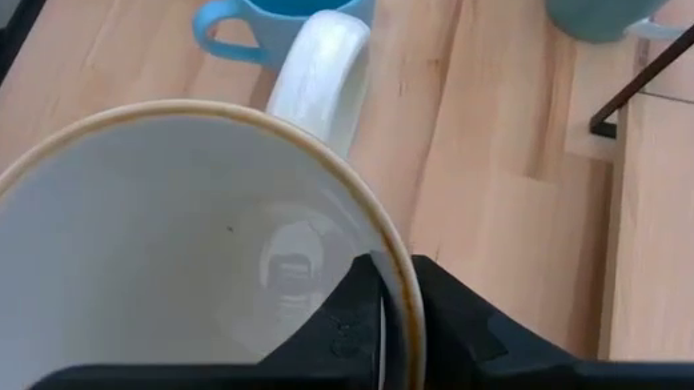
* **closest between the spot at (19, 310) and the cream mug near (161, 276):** the spot at (19, 310)
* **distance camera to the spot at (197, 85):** 33.3 centimeters
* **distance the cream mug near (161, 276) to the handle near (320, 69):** 7.6 centimeters
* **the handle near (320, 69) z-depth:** 10.1 centimeters
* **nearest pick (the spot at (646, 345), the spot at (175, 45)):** the spot at (646, 345)
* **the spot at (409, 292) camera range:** 8.4 centimeters
